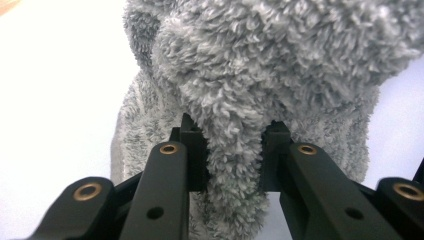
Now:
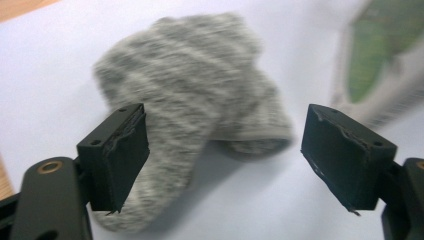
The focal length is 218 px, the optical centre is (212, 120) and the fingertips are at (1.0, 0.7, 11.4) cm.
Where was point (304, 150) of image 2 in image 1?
[153, 151]
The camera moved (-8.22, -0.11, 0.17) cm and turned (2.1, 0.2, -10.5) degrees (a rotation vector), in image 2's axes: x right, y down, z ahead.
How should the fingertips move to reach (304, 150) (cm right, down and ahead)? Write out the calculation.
Same point in image 1: (153, 151)
Lens distortion: small
Without the rotation = (153, 151) rotated by (-2.1, -0.2, 10.5) degrees = (146, 148)
Parallax in x = 146 - 304 = -158 px
Pixels from centre = 146 - 212 = -66 px
Depth = (focal length · move right - pixels from centre · move ahead) / parallax = (218 · (-8.22) - (-66) · 0.17) / (-158) = (-1791.96 - (-11.22)) / (-158) = -1780.74 / (-158) = 11.3 cm
Right of the camera = (x - centre x) · depth / focal length = (304 - 212) · 11.3 / 218 = 4.8 cm
Down from the camera = (y - centre y) · depth / focal length = (150 - 120) · 11.3 / 218 = 1.6 cm
From the fingertips = (right, down, depth) - fingertips = (4.8, 1.6, 11.3) - (1.0, 0.7, 11.4) = (3.8, 0.9, -0.1) cm
Between the fingers? maybe
